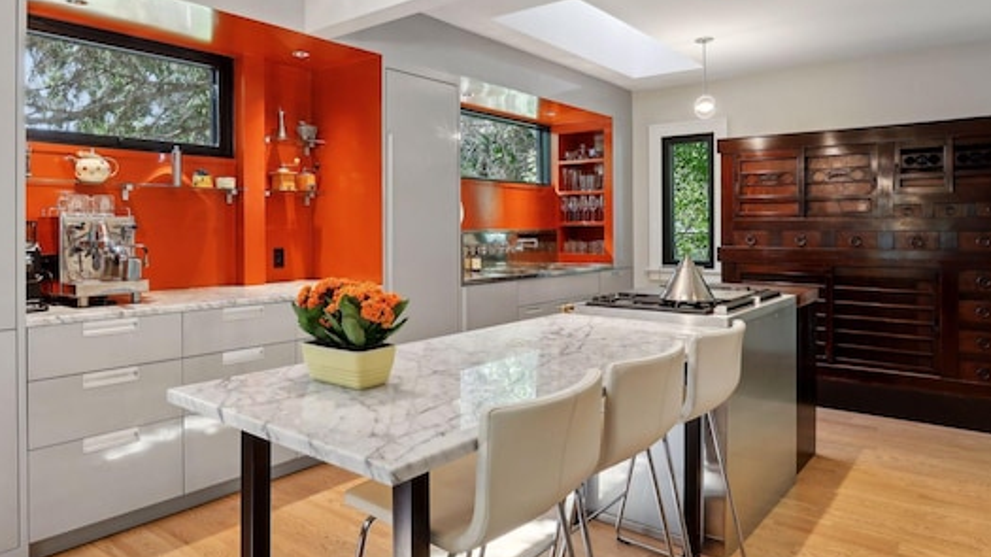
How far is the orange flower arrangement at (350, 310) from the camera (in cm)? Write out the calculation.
Endpoints: (292, 303), (405, 323)
Physical size ≈ 28.3 cm
Size in pixels = √((405 - 292)² + (323 - 303)²) = 115 px
Focal length ≈ 670 px
Distance = focal length × physical size / size in pixels = 670 × 28.3 / 115 = 164.9 cm
